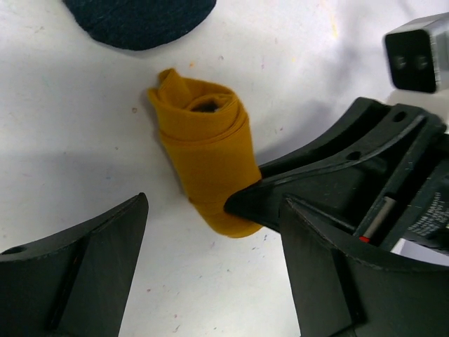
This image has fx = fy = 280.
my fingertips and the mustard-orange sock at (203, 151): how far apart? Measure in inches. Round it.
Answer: 1 inch
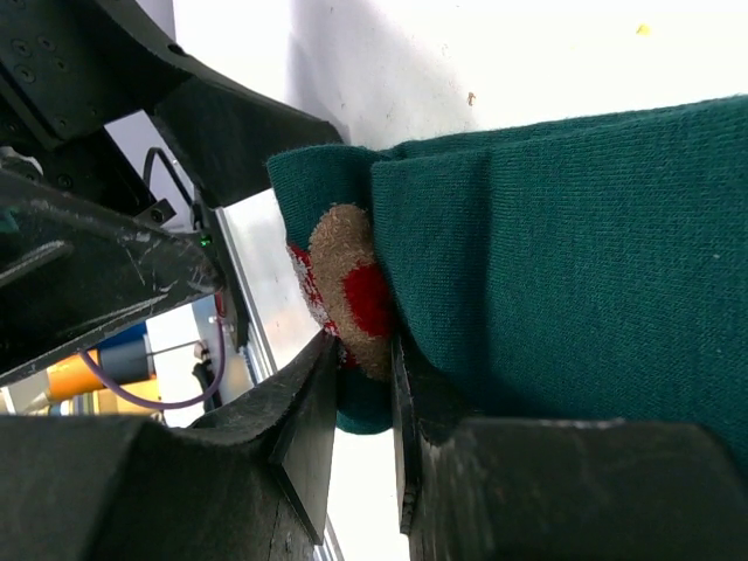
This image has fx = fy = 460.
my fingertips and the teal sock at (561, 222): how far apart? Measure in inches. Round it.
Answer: 3 inches
